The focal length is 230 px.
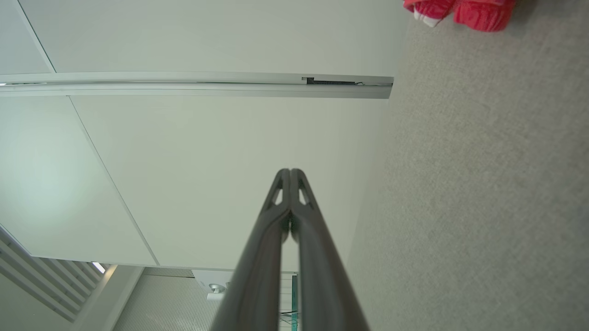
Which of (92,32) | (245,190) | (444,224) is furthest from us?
(245,190)

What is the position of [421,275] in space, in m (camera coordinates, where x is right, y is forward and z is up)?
(0.140, 0.238, -0.123)

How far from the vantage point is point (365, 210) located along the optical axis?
1.519ft

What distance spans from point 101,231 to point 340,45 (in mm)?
1347

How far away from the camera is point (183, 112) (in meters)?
0.71

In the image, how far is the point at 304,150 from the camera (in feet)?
2.52

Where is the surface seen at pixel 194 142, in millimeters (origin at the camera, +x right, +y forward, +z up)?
(-334, 771, 66)

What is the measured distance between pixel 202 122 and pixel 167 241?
0.72 metres

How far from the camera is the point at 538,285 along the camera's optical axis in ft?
0.39

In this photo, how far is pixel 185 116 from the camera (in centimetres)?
71.9

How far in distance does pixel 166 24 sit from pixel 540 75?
2.358ft

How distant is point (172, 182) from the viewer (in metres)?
0.88

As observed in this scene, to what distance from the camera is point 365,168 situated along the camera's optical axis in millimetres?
796

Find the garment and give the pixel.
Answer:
(460, 11)

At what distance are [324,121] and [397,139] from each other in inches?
15.94

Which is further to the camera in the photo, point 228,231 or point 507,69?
point 228,231

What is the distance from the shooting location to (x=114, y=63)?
25.04 inches

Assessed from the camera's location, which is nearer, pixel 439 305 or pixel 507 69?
pixel 507 69
